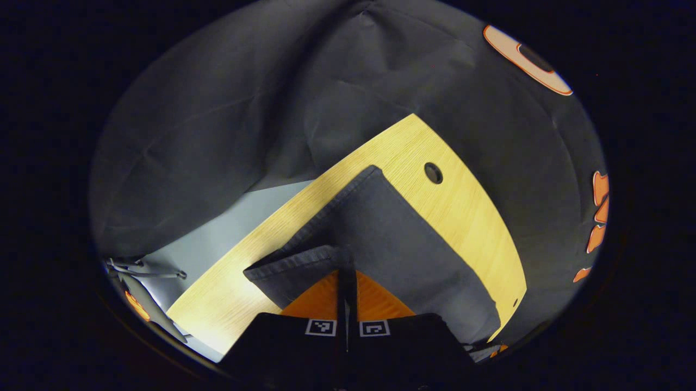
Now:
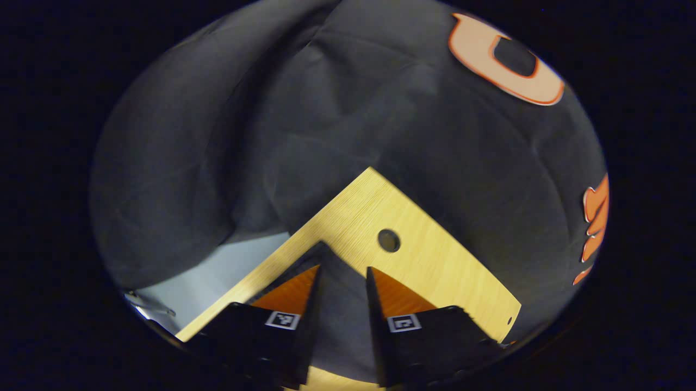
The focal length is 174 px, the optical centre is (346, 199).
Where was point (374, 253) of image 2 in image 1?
[422, 181]
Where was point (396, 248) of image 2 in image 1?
[439, 182]
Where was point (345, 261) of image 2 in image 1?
[394, 186]
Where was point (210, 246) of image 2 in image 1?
[237, 192]
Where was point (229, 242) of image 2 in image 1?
[256, 189]
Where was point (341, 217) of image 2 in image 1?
[392, 145]
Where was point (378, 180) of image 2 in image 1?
[421, 124]
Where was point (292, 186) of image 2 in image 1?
[332, 130]
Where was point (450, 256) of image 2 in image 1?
[479, 203]
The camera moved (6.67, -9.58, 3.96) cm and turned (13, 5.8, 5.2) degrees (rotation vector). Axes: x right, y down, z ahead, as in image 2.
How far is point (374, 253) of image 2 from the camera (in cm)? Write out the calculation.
Same point in image 1: (422, 181)
Lens distortion: too large to triangulate
Depth ≈ 31.9 cm
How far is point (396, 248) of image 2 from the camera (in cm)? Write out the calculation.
Same point in image 1: (439, 182)
Lens distortion: too large to triangulate
Depth ≈ 34.0 cm
